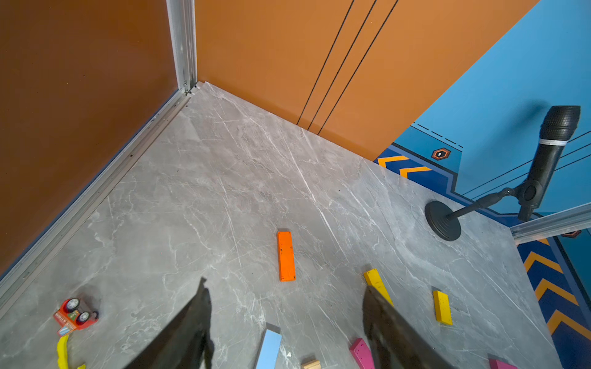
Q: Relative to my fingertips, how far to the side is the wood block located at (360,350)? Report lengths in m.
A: 0.129 m to the right or so.
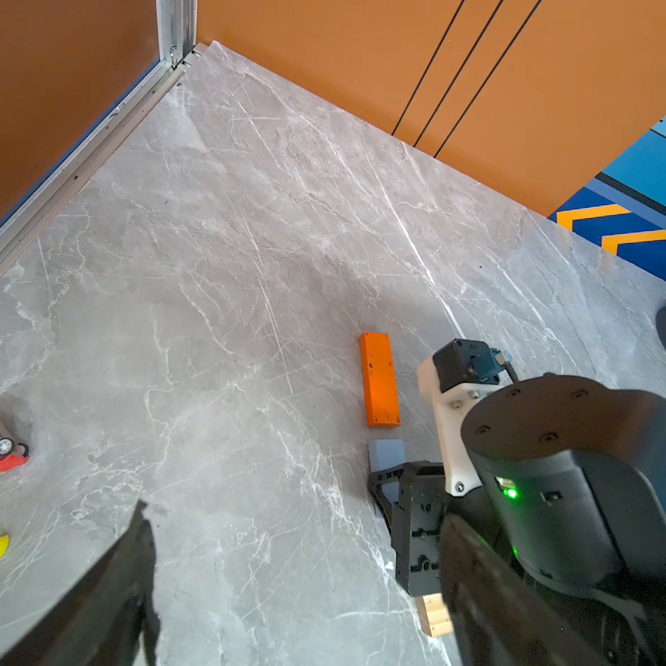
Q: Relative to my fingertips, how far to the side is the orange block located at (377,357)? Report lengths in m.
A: 0.076 m to the right or so.
